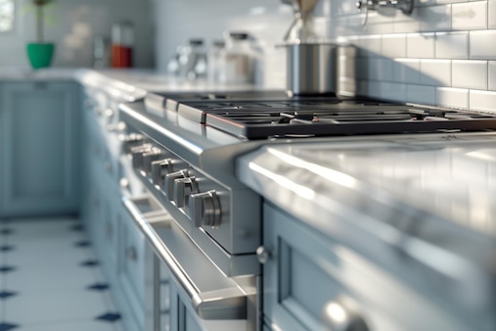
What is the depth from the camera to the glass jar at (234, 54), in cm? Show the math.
Edges: (236, 31), (236, 83)
True size across the view ≈ 22.7 cm
Size in the image = 83 - 31 = 52 px
Focal length ≈ 770 px
Distance from the camera = focal length × true size / size in the image = 770 × 22.7 / 52 = 336.1 cm
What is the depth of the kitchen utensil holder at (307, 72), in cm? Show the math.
Edges: (310, 42), (310, 95)
True size across the view ≈ 15.9 cm
Size in the image = 95 - 42 = 53 px
Distance from the camera = focal length × true size / size in the image = 770 × 15.9 / 53 = 231.0 cm
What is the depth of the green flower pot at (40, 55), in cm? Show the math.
Edges: (26, 50), (54, 50)
True size across the view ≈ 18.7 cm
Size in the image = 54 - 26 = 28 px
Distance from the camera = focal length × true size / size in the image = 770 × 18.7 / 28 = 514.2 cm
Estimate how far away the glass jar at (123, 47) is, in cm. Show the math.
Edges: (123, 21), (122, 67)
True size across the view ≈ 32.5 cm
Size in the image = √((123 - 122)² + (67 - 21)²) = 46 px
Distance from the camera = focal length × true size / size in the image = 770 × 32.5 / 46 = 544.0 cm
